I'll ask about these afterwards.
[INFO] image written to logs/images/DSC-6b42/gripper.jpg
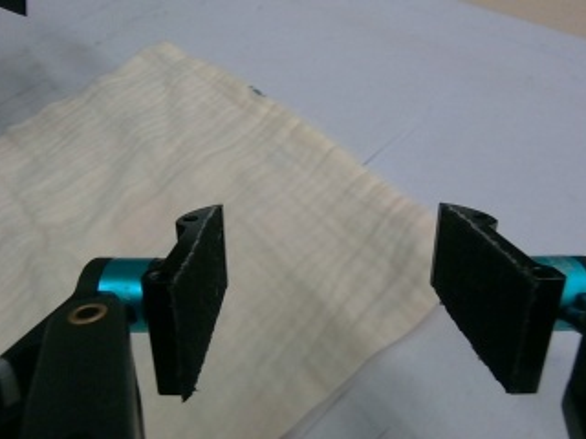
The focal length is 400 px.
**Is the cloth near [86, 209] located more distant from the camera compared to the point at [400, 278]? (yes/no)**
Yes.

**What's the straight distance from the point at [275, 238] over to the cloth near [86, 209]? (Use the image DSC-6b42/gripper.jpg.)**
Approximately 11.6 centimetres.

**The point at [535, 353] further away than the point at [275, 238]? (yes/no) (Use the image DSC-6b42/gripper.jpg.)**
No.

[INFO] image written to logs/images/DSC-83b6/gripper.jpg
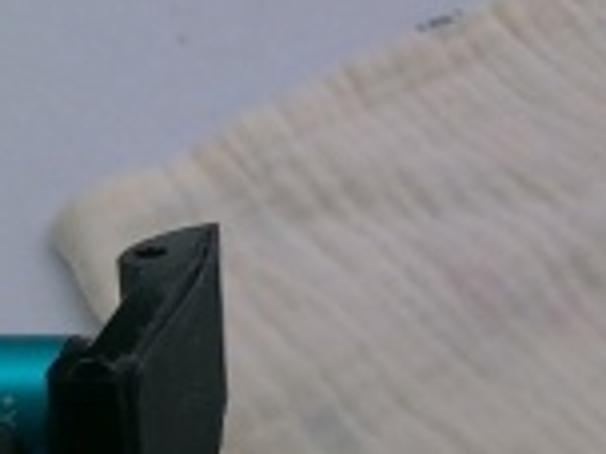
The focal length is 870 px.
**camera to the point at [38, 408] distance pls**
Approximately 7.9 centimetres.

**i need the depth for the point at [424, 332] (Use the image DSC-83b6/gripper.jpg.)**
Approximately 18.8 centimetres.

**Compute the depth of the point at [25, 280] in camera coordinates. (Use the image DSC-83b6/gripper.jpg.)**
Approximately 18.6 centimetres.

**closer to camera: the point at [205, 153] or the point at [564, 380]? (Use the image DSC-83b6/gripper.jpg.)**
The point at [564, 380].

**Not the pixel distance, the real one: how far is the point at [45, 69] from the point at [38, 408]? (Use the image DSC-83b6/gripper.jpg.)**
Approximately 16.3 centimetres.

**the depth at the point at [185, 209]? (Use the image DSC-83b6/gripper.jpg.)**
Approximately 20.2 centimetres.

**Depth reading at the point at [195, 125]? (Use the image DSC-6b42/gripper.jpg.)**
Approximately 26.0 centimetres.

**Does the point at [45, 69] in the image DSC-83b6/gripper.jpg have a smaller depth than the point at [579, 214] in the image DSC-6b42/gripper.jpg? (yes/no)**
No.

